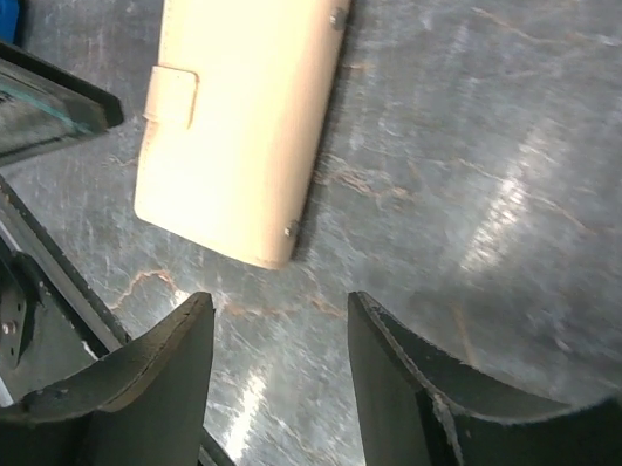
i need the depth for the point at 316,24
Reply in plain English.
I'd estimate 164 millimetres.
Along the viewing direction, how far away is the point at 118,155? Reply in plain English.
Roughly 274 millimetres from the viewpoint.
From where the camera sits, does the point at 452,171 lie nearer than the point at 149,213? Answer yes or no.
yes
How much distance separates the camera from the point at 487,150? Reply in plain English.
The depth is 144 millimetres.
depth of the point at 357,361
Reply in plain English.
Close to 128 millimetres.
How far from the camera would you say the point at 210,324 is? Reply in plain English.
Maybe 133 millimetres.
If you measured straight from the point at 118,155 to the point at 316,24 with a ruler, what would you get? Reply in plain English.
Looks like 156 millimetres.
